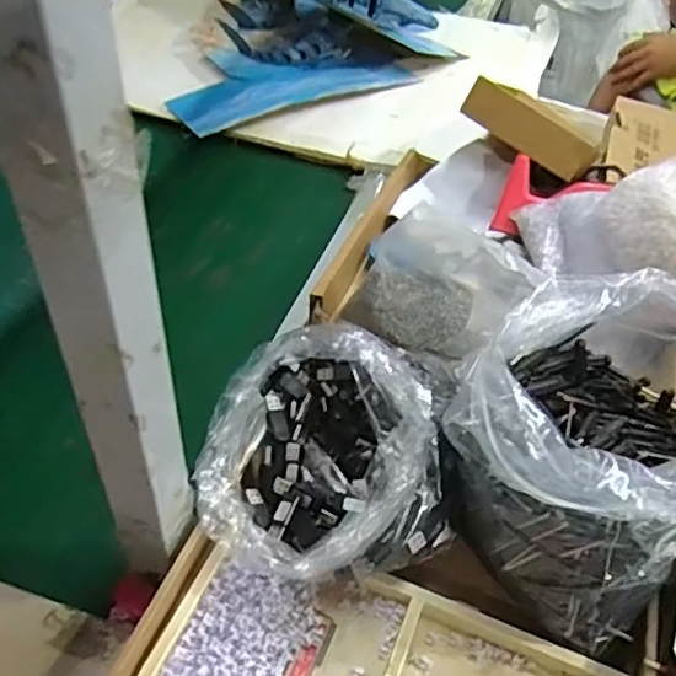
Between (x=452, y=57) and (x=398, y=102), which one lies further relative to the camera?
(x=452, y=57)

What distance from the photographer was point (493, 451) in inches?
17.97

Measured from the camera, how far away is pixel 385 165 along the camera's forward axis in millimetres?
1007

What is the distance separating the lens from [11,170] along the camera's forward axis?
29.7cm

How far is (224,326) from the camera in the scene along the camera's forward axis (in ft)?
2.601

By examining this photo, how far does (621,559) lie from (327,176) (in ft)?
2.290

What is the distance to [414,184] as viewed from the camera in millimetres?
938

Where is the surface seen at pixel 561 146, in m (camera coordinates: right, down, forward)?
(0.266, -0.228, 0.824)

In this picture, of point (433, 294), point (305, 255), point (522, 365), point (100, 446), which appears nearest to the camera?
point (100, 446)

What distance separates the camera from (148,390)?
0.403m

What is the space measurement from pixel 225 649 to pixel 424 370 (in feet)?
0.915

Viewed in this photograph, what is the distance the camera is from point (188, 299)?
0.799m

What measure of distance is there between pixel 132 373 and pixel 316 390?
0.869ft

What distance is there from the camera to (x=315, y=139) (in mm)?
1042

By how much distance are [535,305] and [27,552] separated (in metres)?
0.471

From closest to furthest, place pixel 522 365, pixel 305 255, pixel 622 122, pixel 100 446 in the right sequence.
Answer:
pixel 100 446, pixel 522 365, pixel 305 255, pixel 622 122

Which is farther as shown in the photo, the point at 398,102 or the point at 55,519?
the point at 398,102

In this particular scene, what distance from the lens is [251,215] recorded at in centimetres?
93.3

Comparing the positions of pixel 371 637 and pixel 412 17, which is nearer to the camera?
pixel 371 637

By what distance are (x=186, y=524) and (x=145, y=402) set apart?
0.517 feet

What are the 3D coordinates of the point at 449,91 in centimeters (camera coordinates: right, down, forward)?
(18.6, -41.2, 115.9)

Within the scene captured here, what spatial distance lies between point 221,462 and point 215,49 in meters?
0.880

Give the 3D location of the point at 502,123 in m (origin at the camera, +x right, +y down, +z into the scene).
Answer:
(0.200, -0.261, 0.844)
